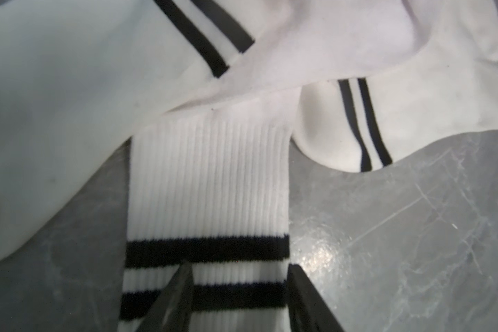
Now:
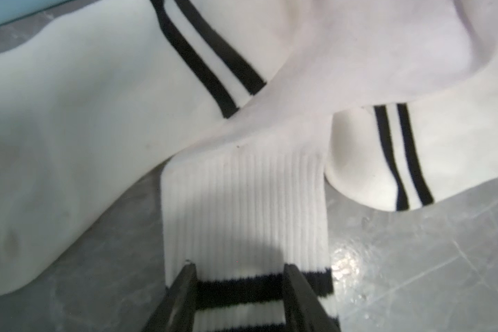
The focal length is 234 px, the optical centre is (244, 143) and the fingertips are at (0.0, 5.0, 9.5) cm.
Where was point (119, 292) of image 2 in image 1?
[119, 251]
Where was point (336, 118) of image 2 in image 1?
[305, 91]
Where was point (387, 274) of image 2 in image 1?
[366, 216]
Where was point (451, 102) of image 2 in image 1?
[401, 77]
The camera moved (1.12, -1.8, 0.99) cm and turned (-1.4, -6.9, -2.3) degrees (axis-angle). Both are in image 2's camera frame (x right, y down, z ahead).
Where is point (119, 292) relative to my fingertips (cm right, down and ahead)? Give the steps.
Same point in image 1: (119, 251)
Lens distortion: small
Without the rotation = (119, 251) rotated by (1.4, 6.9, 2.3) degrees = (150, 234)
Disparity in y = 234 - 292 = -58 px
Pixels from centre = 234 - 143 = 91 px
Depth = (focal length * move down - pixels from centre * move ahead) / disparity = (234 * (-1.8) - 91 * 0.99) / (-58) = (-421.2 - 90.09) / (-58) = -511.29 / (-58) = 8.8 cm
Right of the camera ~ -4.7 cm
Down from the camera ~ 5.2 cm
From the fingertips = (right, down, depth) - fingertips = (-4.7, 5.2, 8.8) - (0.0, 5.0, 9.5) = (-4.7, 0.2, -0.7) cm
Between the fingers? maybe
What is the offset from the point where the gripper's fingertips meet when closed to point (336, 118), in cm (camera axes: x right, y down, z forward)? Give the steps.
Same point in image 1: (305, 91)
Lens distortion: small
Without the rotation = (305, 91) rotated by (1.4, 6.9, 2.3) degrees = (339, 86)
Disparity in y = 86 - 118 = -32 px
Pixels from centre = 86 - 143 = -57 px
Depth = (focal length * move down - pixels from centre * move ahead) / disparity = (234 * (-1.8) - (-57) * 0.99) / (-32) = (-421.2 - (-56.43)) / (-32) = -364.77 / (-32) = 11.4 cm
Right of the camera = (x - centre x) * depth / focal length = (336 - 244) * 11.4 / 234 = 4.5 cm
Down from the camera = (y - centre y) * depth / focal length = (118 - 143) * 11.4 / 234 = -1.2 cm
From the fingertips = (right, down, depth) - fingertips = (4.5, -1.2, 11.4) - (0.0, 5.0, 9.5) = (4.5, -6.2, 1.9) cm
Between the fingers? no
